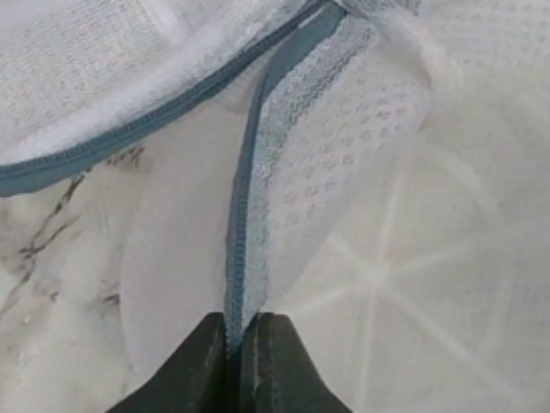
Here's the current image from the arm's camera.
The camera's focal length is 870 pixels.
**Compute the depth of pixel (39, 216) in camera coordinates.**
roughly 25.2 cm

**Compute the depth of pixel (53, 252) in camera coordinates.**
roughly 25.3 cm

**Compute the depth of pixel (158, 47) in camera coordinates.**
roughly 16.7 cm

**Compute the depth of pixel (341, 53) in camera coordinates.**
roughly 15.7 cm

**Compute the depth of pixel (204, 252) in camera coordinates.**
roughly 26.3 cm

